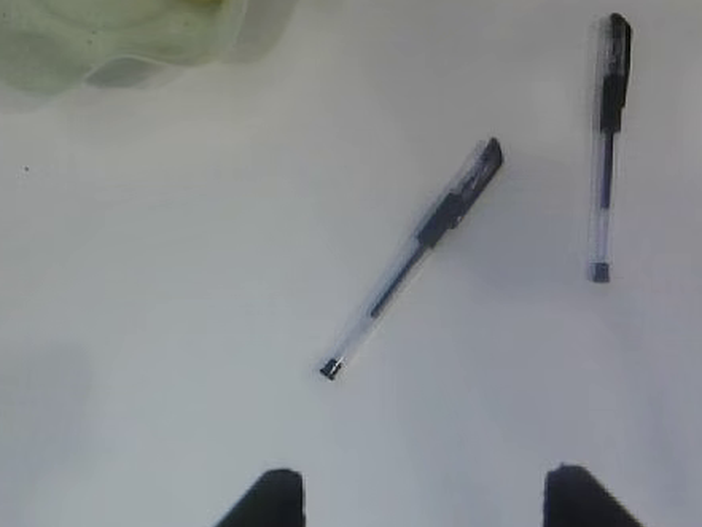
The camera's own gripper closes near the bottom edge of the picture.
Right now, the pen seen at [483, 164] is 305 mm from the gripper tips.
